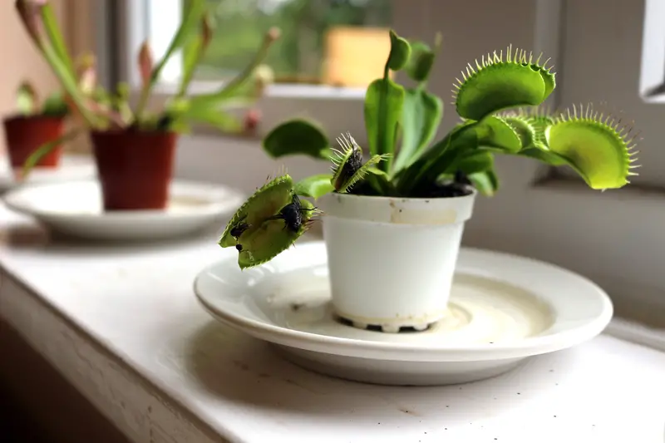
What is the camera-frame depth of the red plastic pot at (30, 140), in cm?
88.4
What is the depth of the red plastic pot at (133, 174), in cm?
67.2
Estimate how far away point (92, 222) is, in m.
0.654
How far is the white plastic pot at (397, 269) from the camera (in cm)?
37.6
